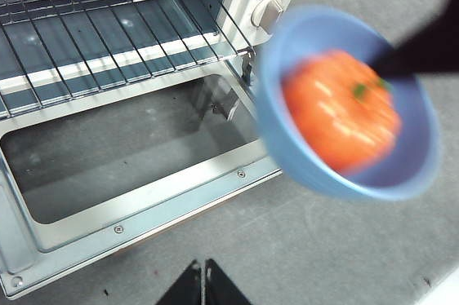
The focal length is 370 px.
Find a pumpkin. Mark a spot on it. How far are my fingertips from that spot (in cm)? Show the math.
Where the fingertips would meet: pixel (206, 271), depth ~ 12.3 cm
Pumpkin: pixel (340, 108), depth ~ 23.9 cm
Ahead = object depth - fingertip depth = 23.9 - 12.3 = 11.6 cm
Right of the fingertips ~ 8.7 cm
Down from the fingertips ~ -7.7 cm
Total distance = sqrt(ahead**2 + right**2 + down**2) = sqrt(11.6**2 + 8.7**2 + (-7.7)**2) = 16.4 cm
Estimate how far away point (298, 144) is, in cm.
22.3
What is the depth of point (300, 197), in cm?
39.5
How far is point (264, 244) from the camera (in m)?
0.359
